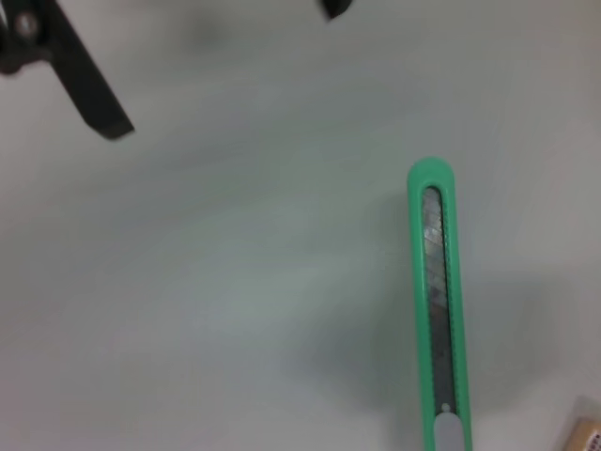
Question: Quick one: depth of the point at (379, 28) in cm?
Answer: 25 cm

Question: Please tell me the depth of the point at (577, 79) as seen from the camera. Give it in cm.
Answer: 24 cm

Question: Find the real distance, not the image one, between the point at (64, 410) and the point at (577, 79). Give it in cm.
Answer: 25 cm

